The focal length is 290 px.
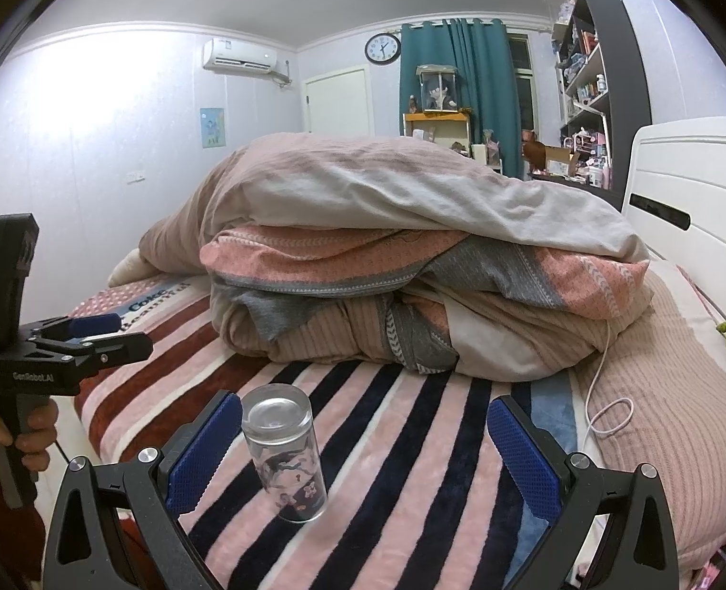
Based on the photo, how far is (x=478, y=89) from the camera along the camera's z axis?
2184 millimetres

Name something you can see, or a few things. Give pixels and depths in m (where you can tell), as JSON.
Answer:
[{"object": "pink pillow", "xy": [658, 405]}, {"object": "white cable", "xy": [609, 410]}, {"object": "striped blanket", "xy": [410, 463], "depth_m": 0.281}, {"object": "clear glass cup", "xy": [286, 458]}]

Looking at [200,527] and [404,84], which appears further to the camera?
[404,84]

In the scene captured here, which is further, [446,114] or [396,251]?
[446,114]

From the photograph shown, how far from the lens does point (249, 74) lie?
229.6 centimetres

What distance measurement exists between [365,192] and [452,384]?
293 millimetres

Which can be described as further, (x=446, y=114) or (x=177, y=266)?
(x=446, y=114)

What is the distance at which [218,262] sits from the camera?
0.43 m

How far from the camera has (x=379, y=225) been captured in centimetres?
38.2

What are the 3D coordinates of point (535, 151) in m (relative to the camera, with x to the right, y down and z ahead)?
(1.329, -1.130, 1.787)

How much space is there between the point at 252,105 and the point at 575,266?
332.4 cm

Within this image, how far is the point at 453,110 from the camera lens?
2281 mm

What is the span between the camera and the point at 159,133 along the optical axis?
1.69 metres

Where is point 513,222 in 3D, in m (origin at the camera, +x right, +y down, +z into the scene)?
(0.196, -0.096, 0.337)

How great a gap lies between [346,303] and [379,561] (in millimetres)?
348

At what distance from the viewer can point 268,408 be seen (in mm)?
205

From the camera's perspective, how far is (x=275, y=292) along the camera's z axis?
1.378 feet

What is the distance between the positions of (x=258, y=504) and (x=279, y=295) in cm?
28.5
